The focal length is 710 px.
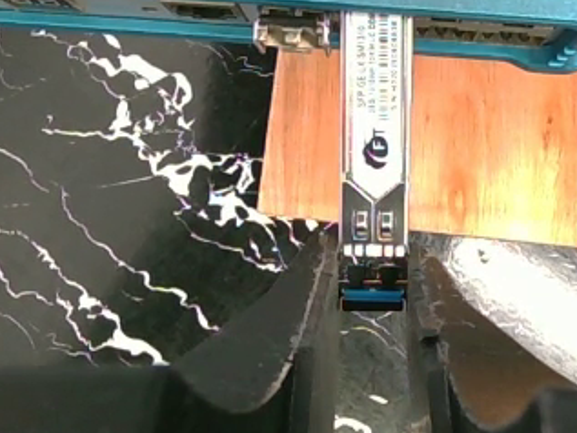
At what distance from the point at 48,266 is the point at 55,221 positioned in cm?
2.7

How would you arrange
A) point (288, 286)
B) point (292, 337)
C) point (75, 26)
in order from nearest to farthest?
1. point (292, 337)
2. point (288, 286)
3. point (75, 26)

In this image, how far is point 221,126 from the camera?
0.432 metres

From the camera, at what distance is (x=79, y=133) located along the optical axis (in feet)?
1.447

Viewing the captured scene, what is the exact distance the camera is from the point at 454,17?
0.121 m

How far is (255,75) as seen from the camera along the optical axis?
1.416 ft

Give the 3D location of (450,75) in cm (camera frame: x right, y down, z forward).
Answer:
(9.5, -8.3, 40.5)

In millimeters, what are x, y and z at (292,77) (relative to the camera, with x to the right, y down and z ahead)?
(3, -82, 416)

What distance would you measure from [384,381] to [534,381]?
1.131 feet

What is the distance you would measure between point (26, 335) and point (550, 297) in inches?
11.97

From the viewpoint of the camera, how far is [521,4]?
0.116 m

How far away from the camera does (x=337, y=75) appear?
1.352ft

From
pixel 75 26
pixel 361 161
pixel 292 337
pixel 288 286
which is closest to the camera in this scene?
pixel 292 337

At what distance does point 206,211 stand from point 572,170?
215 millimetres

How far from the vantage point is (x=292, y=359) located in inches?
3.31

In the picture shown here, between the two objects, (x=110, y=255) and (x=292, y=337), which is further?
(x=110, y=255)

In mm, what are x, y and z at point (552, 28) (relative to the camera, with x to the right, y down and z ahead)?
(52, -37, 132)

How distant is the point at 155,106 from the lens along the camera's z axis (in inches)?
17.22

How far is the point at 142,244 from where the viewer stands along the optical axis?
432 millimetres

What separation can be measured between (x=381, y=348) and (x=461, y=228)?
0.083 metres

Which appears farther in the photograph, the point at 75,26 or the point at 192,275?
the point at 192,275

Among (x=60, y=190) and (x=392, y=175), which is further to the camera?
(x=60, y=190)

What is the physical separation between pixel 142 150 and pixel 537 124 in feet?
0.768
